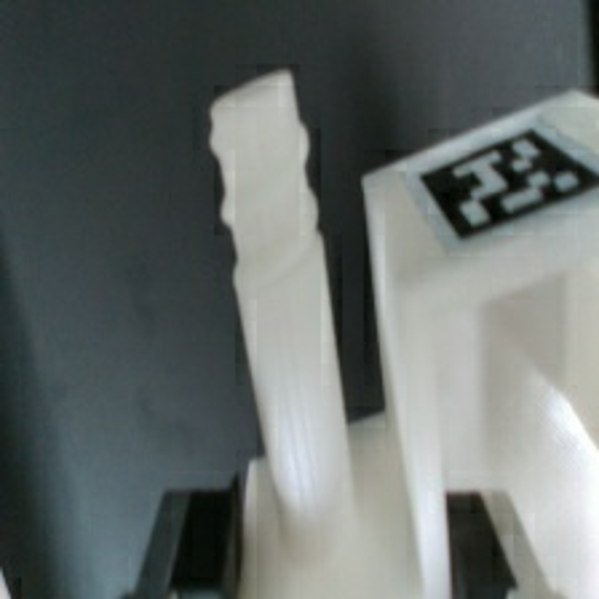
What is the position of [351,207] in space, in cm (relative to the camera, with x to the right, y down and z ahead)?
(1.6, -1.6, 13.8)

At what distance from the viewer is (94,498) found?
0.157 m

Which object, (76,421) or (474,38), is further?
(76,421)

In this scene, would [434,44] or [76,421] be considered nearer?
[434,44]

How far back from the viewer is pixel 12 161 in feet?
0.438

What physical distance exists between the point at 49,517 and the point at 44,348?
0.127 ft

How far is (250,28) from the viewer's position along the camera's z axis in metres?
0.128

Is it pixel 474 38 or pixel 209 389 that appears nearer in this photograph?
pixel 474 38

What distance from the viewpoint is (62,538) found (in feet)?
0.524

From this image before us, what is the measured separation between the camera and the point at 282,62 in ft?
0.425

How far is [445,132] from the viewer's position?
0.439ft

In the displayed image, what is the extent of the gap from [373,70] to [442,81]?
0.071 feet

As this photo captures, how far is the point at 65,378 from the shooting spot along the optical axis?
14.8cm

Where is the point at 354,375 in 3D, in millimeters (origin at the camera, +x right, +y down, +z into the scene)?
(18, 16, 149)

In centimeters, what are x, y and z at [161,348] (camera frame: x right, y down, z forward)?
(-4.9, 1.1, 14.6)

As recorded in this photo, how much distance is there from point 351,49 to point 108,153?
0.257 feet

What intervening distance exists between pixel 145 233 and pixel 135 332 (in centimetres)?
2.0

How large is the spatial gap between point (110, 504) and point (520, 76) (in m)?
0.163

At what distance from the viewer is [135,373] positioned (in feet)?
0.485

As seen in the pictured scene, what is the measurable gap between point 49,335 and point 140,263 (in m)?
0.036

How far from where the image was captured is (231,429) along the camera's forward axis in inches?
6.01
